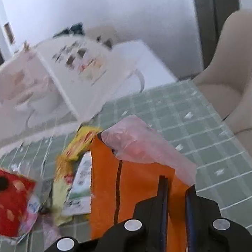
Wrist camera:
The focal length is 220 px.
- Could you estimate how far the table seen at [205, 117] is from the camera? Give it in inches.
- 19 inches
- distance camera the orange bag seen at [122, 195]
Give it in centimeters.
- 14 centimeters
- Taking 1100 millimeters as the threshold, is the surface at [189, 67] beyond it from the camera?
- Yes
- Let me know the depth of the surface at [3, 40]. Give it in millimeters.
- 3517 millimeters
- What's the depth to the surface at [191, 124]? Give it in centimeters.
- 47 centimeters
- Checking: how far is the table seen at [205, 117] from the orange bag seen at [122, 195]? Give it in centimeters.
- 39 centimeters
